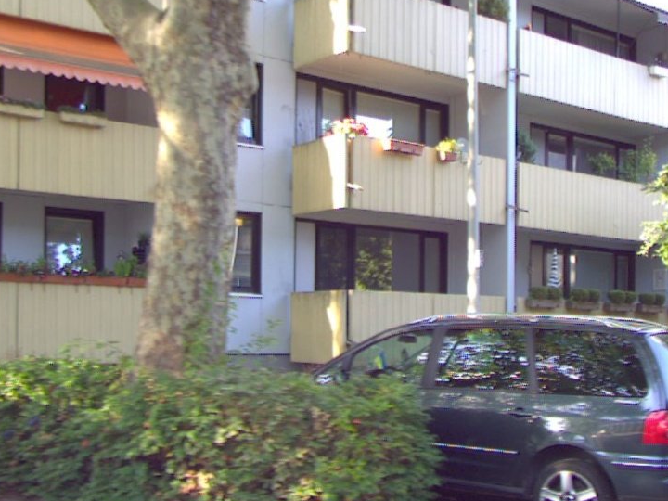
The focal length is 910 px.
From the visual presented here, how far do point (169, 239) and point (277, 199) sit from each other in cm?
1011

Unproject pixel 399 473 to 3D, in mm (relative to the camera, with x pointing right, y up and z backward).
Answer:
(478, -1598, -6731)

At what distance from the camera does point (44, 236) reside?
17.1 m

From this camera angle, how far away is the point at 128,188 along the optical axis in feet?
52.8

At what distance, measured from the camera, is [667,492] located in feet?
22.8

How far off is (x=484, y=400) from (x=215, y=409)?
7.89 ft

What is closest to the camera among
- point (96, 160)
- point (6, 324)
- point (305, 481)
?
point (305, 481)

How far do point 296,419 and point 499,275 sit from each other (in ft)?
43.7

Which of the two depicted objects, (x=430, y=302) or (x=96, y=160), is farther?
(x=430, y=302)

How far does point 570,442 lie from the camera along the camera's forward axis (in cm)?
731

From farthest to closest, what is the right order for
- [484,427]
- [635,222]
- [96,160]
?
1. [635,222]
2. [96,160]
3. [484,427]

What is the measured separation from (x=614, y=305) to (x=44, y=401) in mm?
15977

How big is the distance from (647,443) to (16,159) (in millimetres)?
11314

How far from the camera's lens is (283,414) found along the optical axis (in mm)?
6777

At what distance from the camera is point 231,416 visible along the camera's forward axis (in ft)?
22.3

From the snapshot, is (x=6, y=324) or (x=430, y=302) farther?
(x=430, y=302)

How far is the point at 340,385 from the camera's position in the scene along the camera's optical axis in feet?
25.1

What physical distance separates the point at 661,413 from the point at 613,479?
2.00 feet

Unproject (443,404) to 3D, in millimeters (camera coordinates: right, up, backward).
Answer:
(949, -1301, -7949)

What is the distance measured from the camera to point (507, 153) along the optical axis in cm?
1977

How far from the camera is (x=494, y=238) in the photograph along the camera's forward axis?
64.2 feet

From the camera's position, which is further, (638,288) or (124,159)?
(638,288)

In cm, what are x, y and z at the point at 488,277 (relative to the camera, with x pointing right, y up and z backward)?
(325, -58, -1961)
